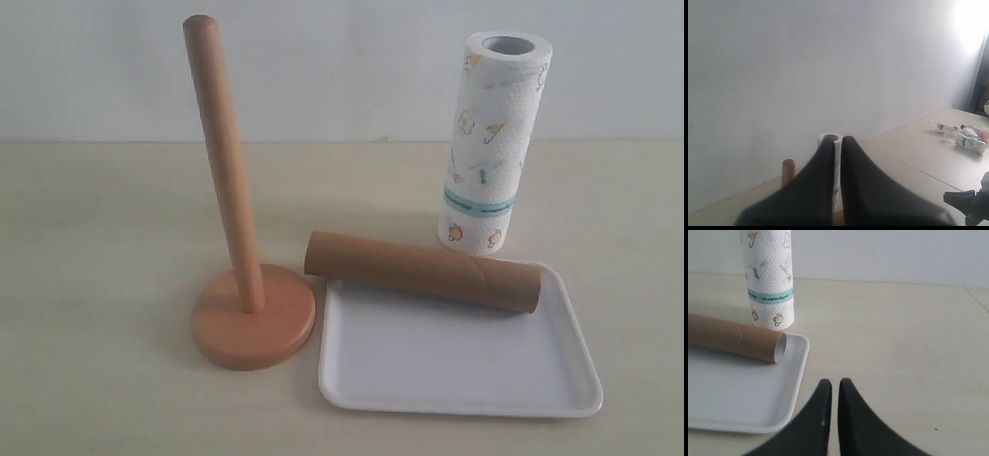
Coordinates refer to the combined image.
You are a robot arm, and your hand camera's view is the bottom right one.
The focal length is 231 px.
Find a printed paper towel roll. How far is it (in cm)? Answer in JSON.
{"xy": [768, 277], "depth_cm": 38.9}
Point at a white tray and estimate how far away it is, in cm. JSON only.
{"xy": [735, 395], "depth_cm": 32.1}
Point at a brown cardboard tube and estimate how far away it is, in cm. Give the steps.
Pixel: (732, 336)
Edge pixels: (731, 352), (738, 323)
Apparent size = √((738 - 731)² + (352 - 323)²) = 30 px
Real size ≈ 4.7 cm
Depth = focal length · real size / apparent size = 231 · 4.7 / 30 = 36.2 cm
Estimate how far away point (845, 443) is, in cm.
8.3
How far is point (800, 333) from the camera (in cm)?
45.1
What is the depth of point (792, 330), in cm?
45.7
